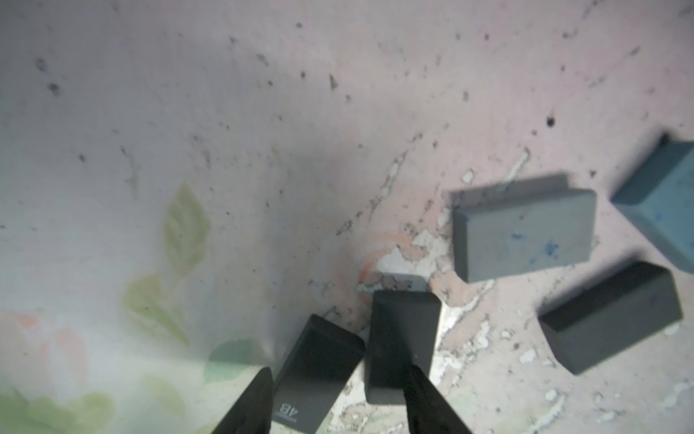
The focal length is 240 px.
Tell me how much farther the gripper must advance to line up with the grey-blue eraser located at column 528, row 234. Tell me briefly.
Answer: Around 0.4 inches to go.
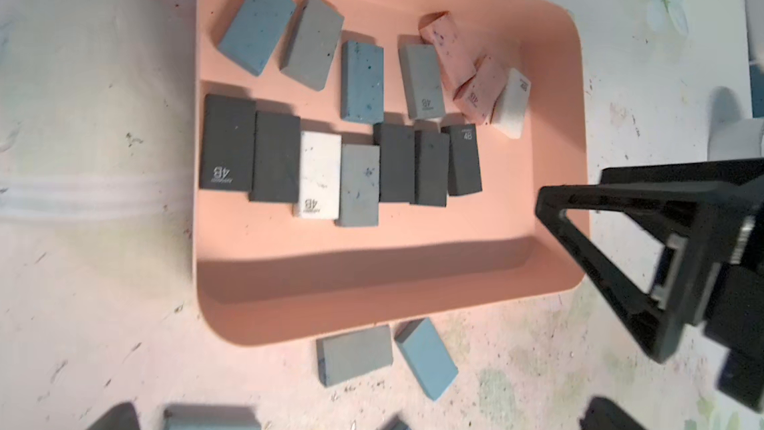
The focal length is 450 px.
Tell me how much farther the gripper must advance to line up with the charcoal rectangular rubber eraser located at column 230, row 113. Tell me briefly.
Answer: Around 5.7 inches to go.
